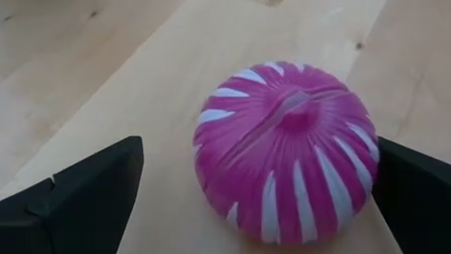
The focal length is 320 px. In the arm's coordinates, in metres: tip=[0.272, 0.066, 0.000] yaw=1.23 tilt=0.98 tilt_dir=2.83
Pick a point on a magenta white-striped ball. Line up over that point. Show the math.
Magenta white-striped ball: at (286, 151)
Where the gripper would land: (255, 152)
Offset right in the image: about 0.007 m
Offset up in the image: about -0.013 m
Image right, in the arm's axes = (cos(yaw), sin(yaw)) = (cos(1.23), sin(1.23)) = (0.334, 0.942)
Image up, in the arm's axes = (-sin(yaw), cos(yaw)) = (-0.942, 0.334)
Move = offset right * image right + offset up * image up = 0.007 * (0.334, 0.942) + (-0.013) * (-0.942, 0.334) = (0.015, 0.002) m
Target = tip + move = (0.272, 0.066) + (0.015, 0.002) = (0.287, 0.068) m
Length of the move = sqrt(0.015^2 + 0.002^2) = 0.015 m
Lined up before moving (within 0.02 m)? 0.015 < 0.02, so yes
